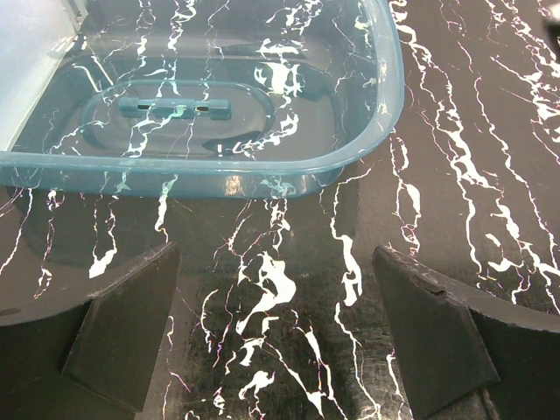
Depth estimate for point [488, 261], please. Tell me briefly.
Roughly 9.5in from the viewpoint.
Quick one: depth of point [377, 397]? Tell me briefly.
Looks like 7.8in.
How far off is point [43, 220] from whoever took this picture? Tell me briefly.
I'd say 10.3in.
